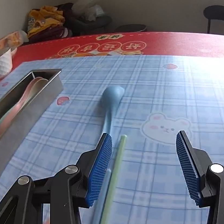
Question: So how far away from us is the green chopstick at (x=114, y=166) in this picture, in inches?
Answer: 6.9 inches

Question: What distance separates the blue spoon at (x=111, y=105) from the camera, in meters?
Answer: 0.241 meters

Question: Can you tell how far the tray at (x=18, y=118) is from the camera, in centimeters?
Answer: 22.0 centimeters

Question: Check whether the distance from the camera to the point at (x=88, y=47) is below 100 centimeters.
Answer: Yes

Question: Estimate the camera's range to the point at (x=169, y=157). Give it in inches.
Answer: 6.9 inches

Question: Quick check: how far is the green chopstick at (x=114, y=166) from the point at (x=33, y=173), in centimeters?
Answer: 11.0 centimeters

